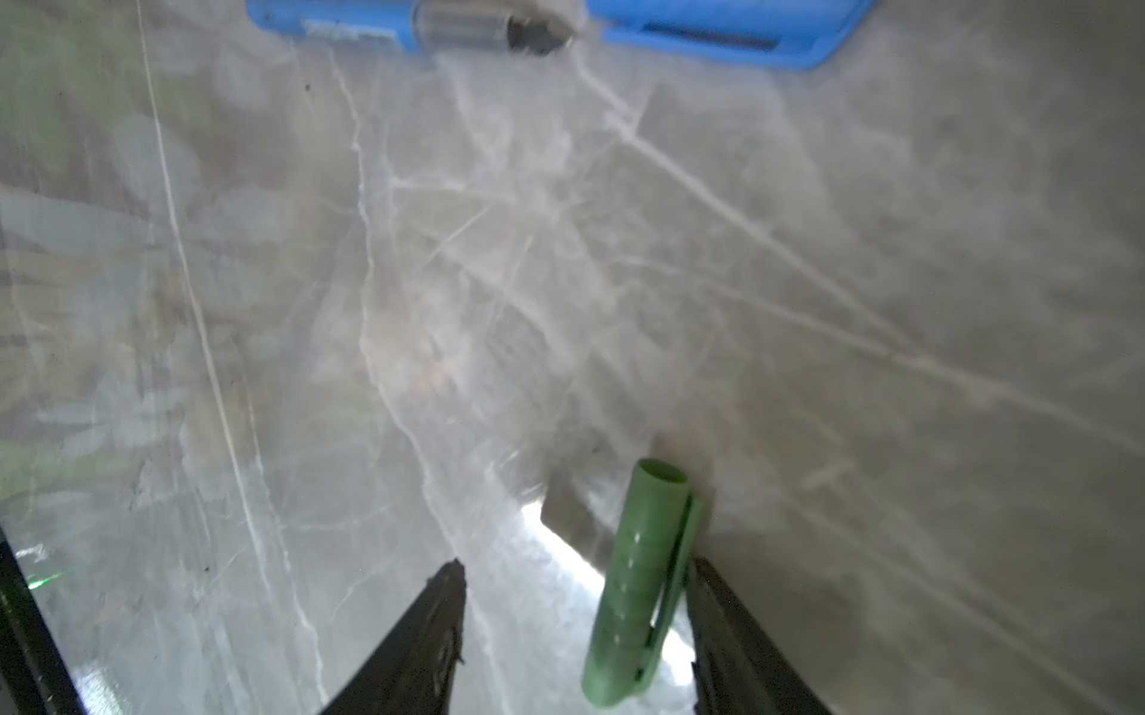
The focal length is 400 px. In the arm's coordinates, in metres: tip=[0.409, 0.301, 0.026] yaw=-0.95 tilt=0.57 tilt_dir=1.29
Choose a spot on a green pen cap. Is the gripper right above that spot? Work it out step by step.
Green pen cap: at (662, 512)
Going straight down, the gripper lands at: (591, 556)
Offset right in the image ≈ 0.020 m
Offset up in the image ≈ 0.018 m
Image right, in the arm's axes = (cos(yaw), sin(yaw)) = (cos(-0.95), sin(-0.95)) = (0.582, -0.813)
Image up, in the arm's axes = (-sin(yaw), cos(yaw)) = (0.813, 0.582)
Move = offset right × image right + offset up × image up = 0.020 × (0.582, -0.813) + 0.018 × (0.813, 0.582) = (0.026, -0.006) m
Target = tip + move = (0.409, 0.301) + (0.026, -0.006) = (0.435, 0.295) m
Distance to move = √(0.026² + (-0.006)²) = 0.027 m
Lined up (within 0.02 m)? 0.027 ≥ 0.02, so no
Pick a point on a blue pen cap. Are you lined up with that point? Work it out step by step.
Blue pen cap: at (769, 33)
Going straight down, the gripper lands at: (591, 556)
Offset right in the image ≈ 0.041 m
Offset up in the image ≈ 0.111 m
Image right, in the arm's axes = (cos(yaw), sin(yaw)) = (cos(-0.95), sin(-0.95)) = (0.582, -0.813)
Image up, in the arm's axes = (-sin(yaw), cos(yaw)) = (0.813, 0.582)
Move = offset right × image right + offset up × image up = 0.041 × (0.582, -0.813) + 0.111 × (0.813, 0.582) = (0.114, 0.031) m
Target = tip + move = (0.409, 0.301) + (0.114, 0.031) = (0.523, 0.332) m
Distance to move = √(0.114² + 0.031²) = 0.118 m
Lined up (within 0.02 m)? 0.118 ≥ 0.02, so no
